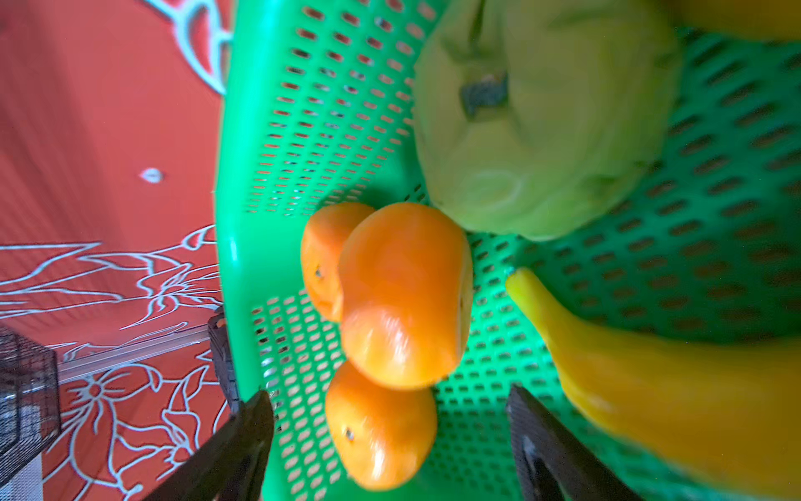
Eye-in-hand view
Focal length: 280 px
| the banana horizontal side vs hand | right |
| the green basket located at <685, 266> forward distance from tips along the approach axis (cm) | 1 |
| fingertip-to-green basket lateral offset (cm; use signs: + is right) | 9 |
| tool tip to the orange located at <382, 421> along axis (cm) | 4 |
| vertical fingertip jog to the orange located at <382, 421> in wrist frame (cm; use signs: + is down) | 7 |
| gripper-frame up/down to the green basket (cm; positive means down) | -4 |
